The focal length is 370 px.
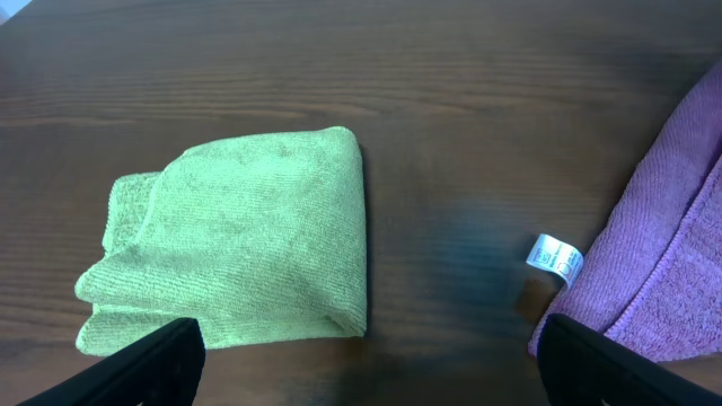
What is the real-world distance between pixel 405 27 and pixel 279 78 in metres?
0.14

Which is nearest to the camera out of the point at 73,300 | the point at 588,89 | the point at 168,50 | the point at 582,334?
the point at 582,334

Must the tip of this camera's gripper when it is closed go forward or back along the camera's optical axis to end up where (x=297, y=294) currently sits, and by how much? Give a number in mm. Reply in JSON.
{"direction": "forward", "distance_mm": 79}

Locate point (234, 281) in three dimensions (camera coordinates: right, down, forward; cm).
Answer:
(-6.1, 3.7, 17.2)

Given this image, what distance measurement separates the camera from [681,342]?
0.17 meters

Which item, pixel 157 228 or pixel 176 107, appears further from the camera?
pixel 176 107

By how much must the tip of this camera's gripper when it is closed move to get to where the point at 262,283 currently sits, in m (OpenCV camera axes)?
(-0.047, 0.004, 0.078)

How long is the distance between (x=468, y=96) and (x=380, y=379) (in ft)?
0.73

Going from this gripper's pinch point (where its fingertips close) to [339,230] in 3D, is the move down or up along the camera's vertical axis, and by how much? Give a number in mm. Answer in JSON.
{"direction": "up", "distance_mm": 19}

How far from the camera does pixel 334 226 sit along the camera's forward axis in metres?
0.20

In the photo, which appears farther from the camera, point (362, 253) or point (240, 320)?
point (362, 253)

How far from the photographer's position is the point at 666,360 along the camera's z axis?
172 mm

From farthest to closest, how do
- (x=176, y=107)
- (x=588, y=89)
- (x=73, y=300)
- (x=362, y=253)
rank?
(x=176, y=107)
(x=588, y=89)
(x=73, y=300)
(x=362, y=253)

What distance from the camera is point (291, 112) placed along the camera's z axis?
12.15 inches

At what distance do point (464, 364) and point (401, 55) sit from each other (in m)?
0.27

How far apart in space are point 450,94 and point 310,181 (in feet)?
0.51

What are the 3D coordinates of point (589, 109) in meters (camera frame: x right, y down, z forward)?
(0.170, -0.071, 0.274)

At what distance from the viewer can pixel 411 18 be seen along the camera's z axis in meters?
0.38

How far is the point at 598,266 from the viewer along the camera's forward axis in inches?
7.52

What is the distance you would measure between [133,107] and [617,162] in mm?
400

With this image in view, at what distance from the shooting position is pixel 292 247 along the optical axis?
18.3cm

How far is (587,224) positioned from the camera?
0.22 metres

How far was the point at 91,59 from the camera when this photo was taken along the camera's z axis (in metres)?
0.40

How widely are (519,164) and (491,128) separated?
3.9cm

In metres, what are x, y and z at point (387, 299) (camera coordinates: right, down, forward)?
(0.013, 0.054, 0.205)

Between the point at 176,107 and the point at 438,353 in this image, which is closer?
the point at 438,353

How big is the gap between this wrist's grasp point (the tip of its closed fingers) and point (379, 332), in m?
0.11
